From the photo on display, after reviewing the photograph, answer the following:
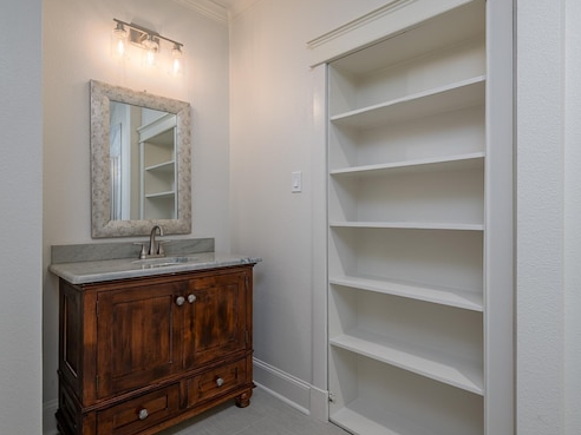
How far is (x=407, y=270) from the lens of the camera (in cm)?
190

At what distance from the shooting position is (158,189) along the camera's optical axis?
2193 millimetres

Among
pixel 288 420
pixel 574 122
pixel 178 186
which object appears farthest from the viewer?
pixel 178 186

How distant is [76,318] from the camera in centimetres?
149

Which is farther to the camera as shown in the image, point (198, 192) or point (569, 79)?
point (198, 192)

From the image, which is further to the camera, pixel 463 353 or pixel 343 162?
pixel 343 162

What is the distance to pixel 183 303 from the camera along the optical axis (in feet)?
5.67

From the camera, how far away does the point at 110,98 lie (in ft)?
6.47

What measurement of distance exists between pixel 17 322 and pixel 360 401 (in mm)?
1829

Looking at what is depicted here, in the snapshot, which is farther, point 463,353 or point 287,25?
point 287,25

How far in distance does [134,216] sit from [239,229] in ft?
2.53

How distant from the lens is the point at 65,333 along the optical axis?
166 centimetres

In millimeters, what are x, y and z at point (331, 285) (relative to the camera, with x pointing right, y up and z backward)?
(228, -392, -1965)

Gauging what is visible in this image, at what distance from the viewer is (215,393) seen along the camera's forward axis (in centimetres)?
189

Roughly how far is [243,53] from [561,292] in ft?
7.68

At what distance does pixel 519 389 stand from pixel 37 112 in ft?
6.56

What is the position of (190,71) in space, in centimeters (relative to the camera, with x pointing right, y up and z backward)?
(-71, 104, -238)

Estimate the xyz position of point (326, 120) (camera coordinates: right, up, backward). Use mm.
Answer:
(197, 547, -1936)

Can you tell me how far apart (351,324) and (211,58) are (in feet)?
6.94

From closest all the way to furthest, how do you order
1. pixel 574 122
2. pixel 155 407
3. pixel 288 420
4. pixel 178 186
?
pixel 574 122
pixel 155 407
pixel 288 420
pixel 178 186

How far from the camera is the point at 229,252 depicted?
102 inches

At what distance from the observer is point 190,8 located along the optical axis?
2.38 meters

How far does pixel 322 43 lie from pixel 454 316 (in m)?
1.61
